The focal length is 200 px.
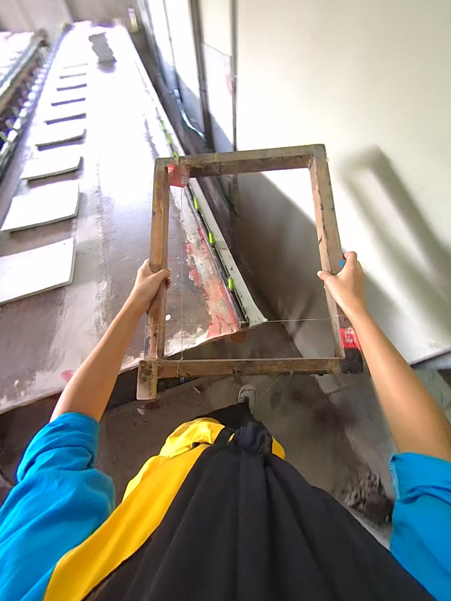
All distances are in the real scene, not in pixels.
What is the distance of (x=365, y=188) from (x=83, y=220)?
99.0cm

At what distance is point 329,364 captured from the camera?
1.213ft

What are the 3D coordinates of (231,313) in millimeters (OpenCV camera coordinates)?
(18, 35, 571)

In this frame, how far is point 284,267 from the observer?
1263 mm

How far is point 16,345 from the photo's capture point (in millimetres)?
558

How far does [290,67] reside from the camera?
727 millimetres

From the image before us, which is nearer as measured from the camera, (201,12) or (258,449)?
(258,449)

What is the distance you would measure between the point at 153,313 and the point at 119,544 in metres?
0.310

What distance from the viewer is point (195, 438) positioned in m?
0.416

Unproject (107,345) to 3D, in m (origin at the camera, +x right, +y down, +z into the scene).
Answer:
(-0.196, 0.075, 0.341)

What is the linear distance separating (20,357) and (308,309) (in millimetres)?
1151

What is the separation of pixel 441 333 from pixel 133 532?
2.374 ft

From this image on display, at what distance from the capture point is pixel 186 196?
2.766 ft

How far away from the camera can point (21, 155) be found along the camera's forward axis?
112.1 centimetres

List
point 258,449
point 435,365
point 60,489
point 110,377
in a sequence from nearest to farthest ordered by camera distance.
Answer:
point 60,489 < point 110,377 < point 258,449 < point 435,365

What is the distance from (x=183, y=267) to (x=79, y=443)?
503 mm

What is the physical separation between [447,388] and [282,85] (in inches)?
63.94

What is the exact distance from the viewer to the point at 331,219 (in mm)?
430

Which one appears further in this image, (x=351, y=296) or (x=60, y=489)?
(x=351, y=296)

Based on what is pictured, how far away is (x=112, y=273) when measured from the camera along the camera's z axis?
667 mm

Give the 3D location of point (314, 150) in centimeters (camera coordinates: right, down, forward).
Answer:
(20.8, -35.0, 47.8)

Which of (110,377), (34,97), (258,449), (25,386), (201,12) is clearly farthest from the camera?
(34,97)

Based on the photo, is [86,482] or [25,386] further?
[25,386]
